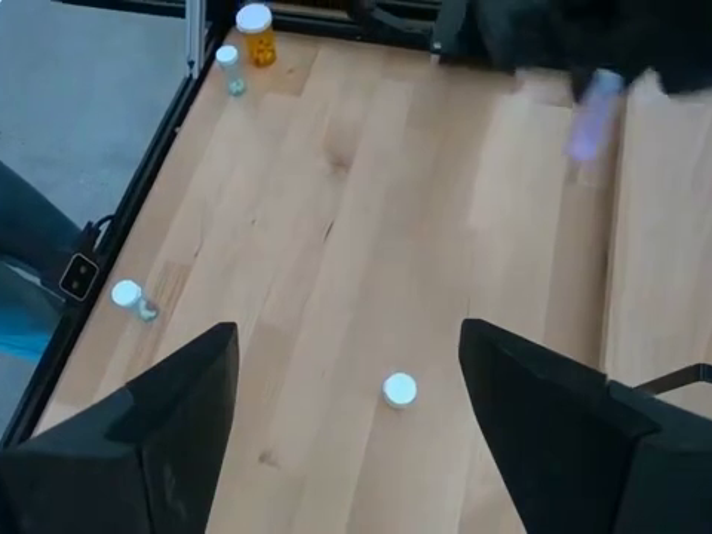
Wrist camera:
[request] Check which of the spot at pixel column 384, row 239 and the spot at pixel column 206, row 88 is farther from the camera.
A: the spot at pixel column 384, row 239 B: the spot at pixel column 206, row 88
[reply] B
[request] Estimate depth: the spot at pixel column 2, row 74.
A: 174.3 cm B: 34.4 cm C: 59.1 cm D: 101.5 cm
[reply] A
[request] What's the camera depth reading for the spot at pixel column 11, row 55?
A: 306.2 cm B: 178.3 cm
[reply] B
[request] What's the depth of the spot at pixel column 376, row 325 in this frame?
A: 70.8 cm B: 49.8 cm C: 35.1 cm D: 24.7 cm
[reply] B
[request] What's the depth to the spot at pixel column 272, row 245?
A: 53.8 cm B: 150.8 cm C: 90.1 cm
[reply] A
[request] How far from the camera would you say the spot at pixel column 362, row 294 is?
A: 51.2 cm B: 110.6 cm
[reply] A
